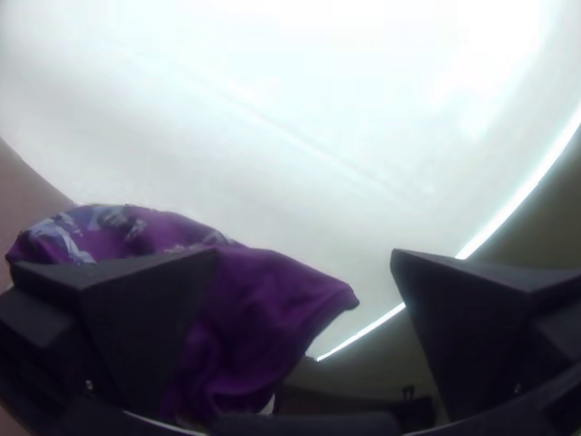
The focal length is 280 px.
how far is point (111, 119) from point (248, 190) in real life 0.289 m
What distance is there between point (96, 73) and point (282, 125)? 0.355 m
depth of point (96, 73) 0.349 m
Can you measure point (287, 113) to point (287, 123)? 0.015 m
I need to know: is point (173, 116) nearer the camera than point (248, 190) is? yes
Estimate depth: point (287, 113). 0.372 m
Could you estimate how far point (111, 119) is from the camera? 0.400 m
